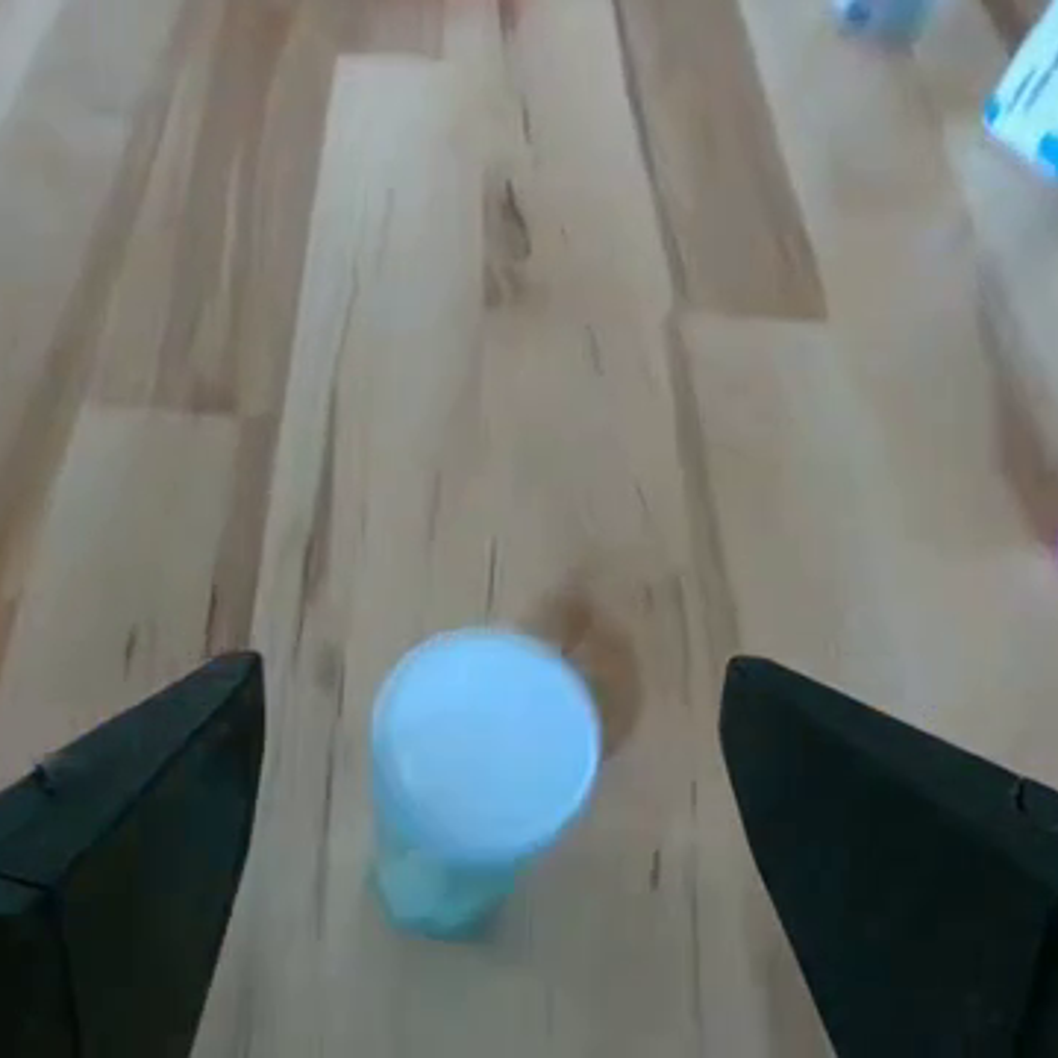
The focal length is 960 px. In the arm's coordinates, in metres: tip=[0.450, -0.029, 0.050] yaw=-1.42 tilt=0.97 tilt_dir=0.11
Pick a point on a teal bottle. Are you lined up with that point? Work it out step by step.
Teal bottle: at (480, 771)
Where the gripper would land if lowered straight down: (514, 702)
Error right in the image ≈ -0.004 m
Error up in the image ≈ -0.007 m
Image right, in the arm's axes = (cos(yaw), sin(yaw)) = (cos(-1.42), sin(-1.42)) = (0.150, -0.989)
Image up, in the arm's axes = (-sin(yaw), cos(yaw)) = (0.989, 0.150)
Move = error right · image right + error up · image up = -0.004 · (0.150, -0.989) + (-0.007) · (0.989, 0.150) = (-0.008, 0.003) m
Goal = tip + move = (0.450, -0.029) + (-0.008, 0.003) = (0.442, -0.026) m
Distance to move = √((-0.008)² + 0.003²) = 0.009 m
Lined up (within 0.02 m)? 0.009 < 0.02, so yes
